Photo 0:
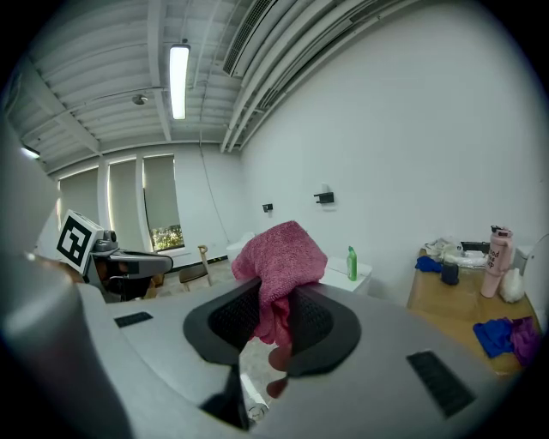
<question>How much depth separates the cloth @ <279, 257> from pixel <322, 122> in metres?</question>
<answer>Depth difference is 0.86 m.</answer>
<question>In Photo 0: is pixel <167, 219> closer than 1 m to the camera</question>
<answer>no</answer>
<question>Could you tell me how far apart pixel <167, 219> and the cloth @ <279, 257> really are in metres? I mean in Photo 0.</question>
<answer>Approximately 2.82 m.</answer>
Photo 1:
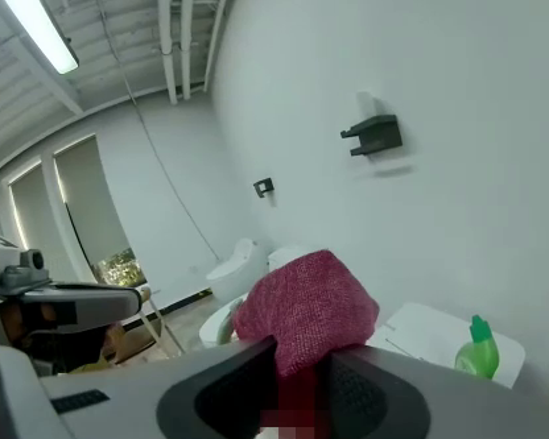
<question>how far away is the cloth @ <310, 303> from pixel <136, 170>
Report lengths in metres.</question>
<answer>Straight line: 2.52 m.</answer>
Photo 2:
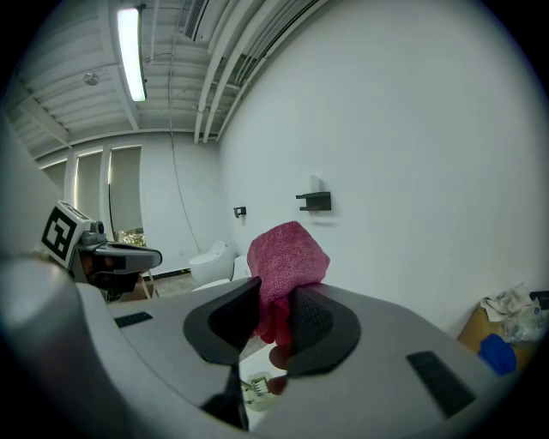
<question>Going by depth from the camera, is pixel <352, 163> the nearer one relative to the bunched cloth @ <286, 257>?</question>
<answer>no</answer>
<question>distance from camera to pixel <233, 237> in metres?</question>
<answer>The camera is 1.89 m from pixel <233, 237>.</answer>
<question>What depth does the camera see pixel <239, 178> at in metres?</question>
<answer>I'd say 1.44 m.</answer>
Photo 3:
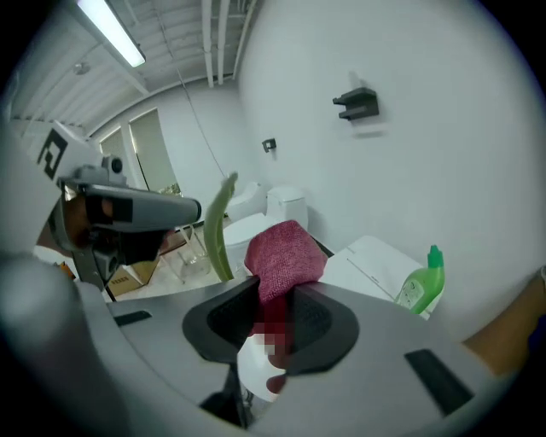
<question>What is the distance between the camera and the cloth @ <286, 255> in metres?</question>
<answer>Its depth is about 0.10 m.</answer>
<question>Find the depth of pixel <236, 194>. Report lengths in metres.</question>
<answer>About 2.23 m from the camera.</answer>
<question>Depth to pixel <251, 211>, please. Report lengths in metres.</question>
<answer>Roughly 1.68 m from the viewpoint.</answer>
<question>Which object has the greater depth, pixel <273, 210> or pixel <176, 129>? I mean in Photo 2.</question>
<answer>That's pixel <176, 129>.</answer>
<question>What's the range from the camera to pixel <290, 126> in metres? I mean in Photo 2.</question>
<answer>That's 0.70 m.</answer>
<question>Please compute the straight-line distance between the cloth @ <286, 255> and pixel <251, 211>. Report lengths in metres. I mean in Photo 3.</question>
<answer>Approximately 1.61 m.</answer>
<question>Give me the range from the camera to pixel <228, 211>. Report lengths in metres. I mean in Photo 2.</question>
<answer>Approximately 1.93 m.</answer>
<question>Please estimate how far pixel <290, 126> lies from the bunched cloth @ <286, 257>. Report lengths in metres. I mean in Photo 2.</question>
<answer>Roughly 0.85 m.</answer>
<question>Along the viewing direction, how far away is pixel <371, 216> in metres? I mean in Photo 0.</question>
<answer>0.81 m.</answer>
